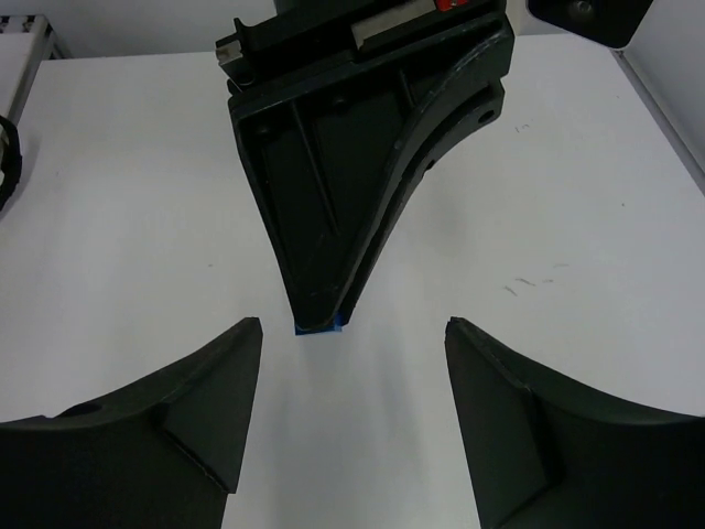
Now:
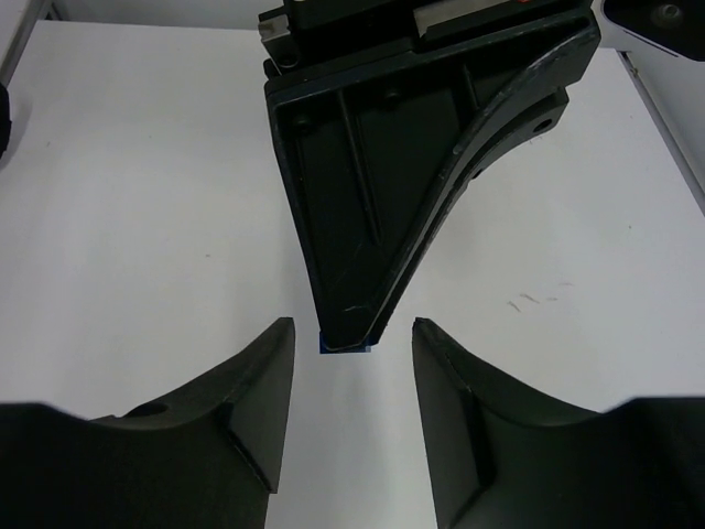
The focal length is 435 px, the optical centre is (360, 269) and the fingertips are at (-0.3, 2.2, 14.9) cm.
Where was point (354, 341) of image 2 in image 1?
[322, 321]
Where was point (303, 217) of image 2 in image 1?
[270, 215]
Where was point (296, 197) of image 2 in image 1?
[263, 198]
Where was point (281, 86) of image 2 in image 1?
[241, 102]
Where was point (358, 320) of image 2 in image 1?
[324, 302]
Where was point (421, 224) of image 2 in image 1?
[373, 213]
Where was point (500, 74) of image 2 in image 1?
[435, 75]
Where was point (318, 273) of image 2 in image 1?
[288, 265]
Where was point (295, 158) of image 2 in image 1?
[261, 163]
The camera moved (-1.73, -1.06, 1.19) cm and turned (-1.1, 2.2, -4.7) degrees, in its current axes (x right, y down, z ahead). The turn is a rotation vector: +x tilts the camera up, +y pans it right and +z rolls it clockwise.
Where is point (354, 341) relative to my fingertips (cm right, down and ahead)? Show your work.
Same point in image 1: (322, 321)
Lens distortion: small
Corrected for the turn = (322, 321) rotated by (1.1, -2.2, 4.7) degrees = (301, 309)
Parallax in x = 301 - 354 = -53 px
Pixels from centre = 301 - 360 = -59 px
Depth = (focal length * move right - pixels from centre * move ahead) / parallax = (435 * (-1.73) - (-59) * 1.19) / (-53) = (-752.55 - (-70.21)) / (-53) = -682.34 / (-53) = 12.9 cm
Right of the camera = (x - centre x) * depth / focal length = (354 - 360) * 12.9 / 435 = -0.2 cm
Down from the camera = (y - centre y) * depth / focal length = (341 - 269) * 12.9 / 435 = 2.1 cm
Offset = (right, down, depth) - fingertips = (-0.2, 2.1, 12.9) - (-0.3, 2.2, 14.9) = (0.1, -0.1, -2.0) cm
Between the fingers? maybe
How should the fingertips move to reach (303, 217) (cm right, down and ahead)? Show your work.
Same point in image 1: (270, 215)
Lens distortion: small
Corrected for the turn = (270, 215) rotated by (1.1, -2.2, 4.7) degrees = (257, 198)
Parallax in x = 257 - 303 = -46 px
Pixels from centre = 257 - 360 = -103 px
Depth = (focal length * move right - pixels from centre * move ahead) / parallax = (435 * (-1.73) - (-103) * 1.19) / (-46) = (-752.55 - (-122.57)) / (-46) = -629.98 / (-46) = 13.7 cm
Right of the camera = (x - centre x) * depth / focal length = (303 - 360) * 13.7 / 435 = -1.8 cm
Down from the camera = (y - centre y) * depth / focal length = (217 - 269) * 13.7 / 435 = -1.6 cm
Offset = (right, down, depth) - fingertips = (-1.8, -1.6, 13.7) - (-0.3, 2.2, 14.9) = (-1.5, -3.8, -1.2) cm
Between the fingers? no
